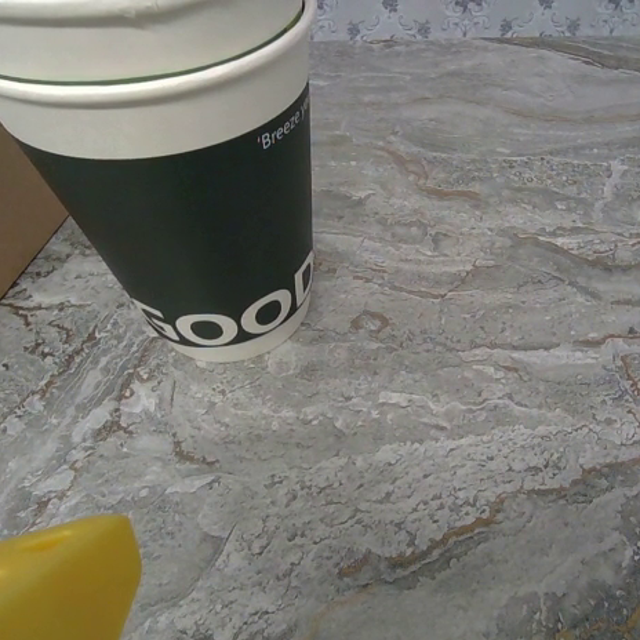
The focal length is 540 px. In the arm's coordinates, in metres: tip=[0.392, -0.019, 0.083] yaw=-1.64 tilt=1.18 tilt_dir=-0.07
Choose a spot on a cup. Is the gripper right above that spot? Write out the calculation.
Cup: pixel (174, 207)
Going straight down, the gripper lands at: (399, 632)
Gap right in the image ≈ -0.058 m
Gap up in the image ≈ 0.078 m
Image right, in the arm's axes = (cos(yaw), sin(yaw)) = (cos(-1.64), sin(-1.64)) = (-0.069, -0.998)
Image up, in the arm's axes = (-sin(yaw), cos(yaw)) = (0.998, -0.069)
Move = gap right × image right + gap up × image up = -0.058 × (-0.069, -0.998) + 0.078 × (0.998, -0.069) = (0.082, 0.053) m
Target = tip + move = (0.392, -0.019) + (0.082, 0.053) = (0.474, 0.034) m
Distance to move = √(0.082² + 0.053²) = 0.098 m
Lined up (within 0.02 m)? 0.098 ≥ 0.02, so no
